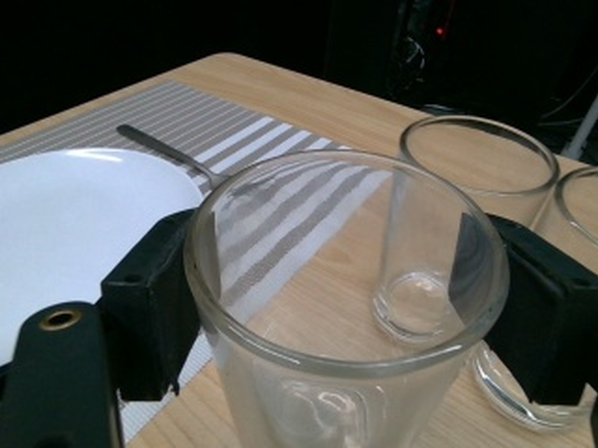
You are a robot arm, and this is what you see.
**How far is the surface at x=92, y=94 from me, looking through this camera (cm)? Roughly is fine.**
115

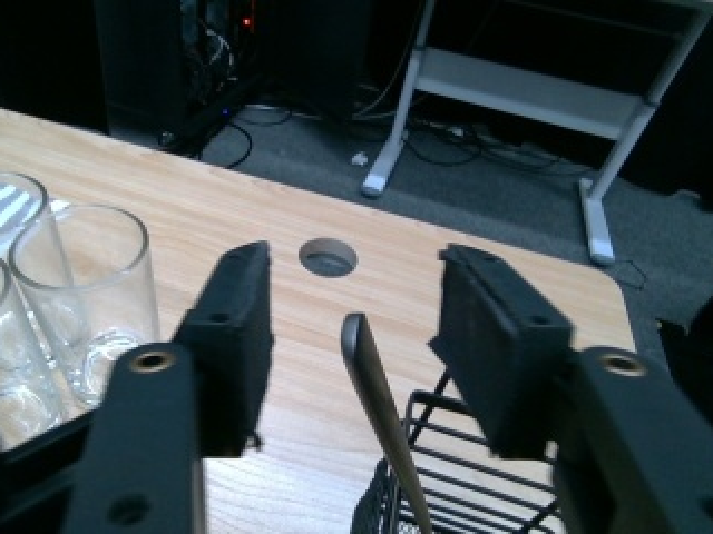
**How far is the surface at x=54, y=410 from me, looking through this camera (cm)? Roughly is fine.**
25

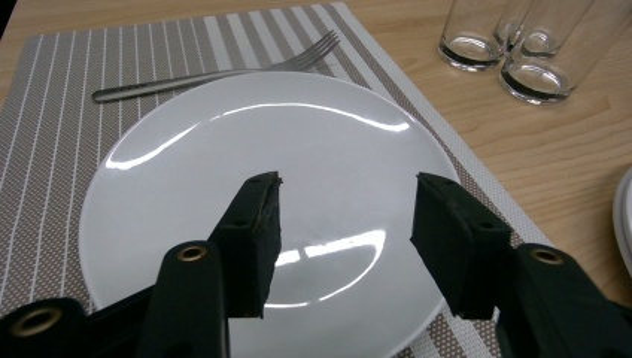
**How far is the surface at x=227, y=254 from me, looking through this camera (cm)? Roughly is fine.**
7

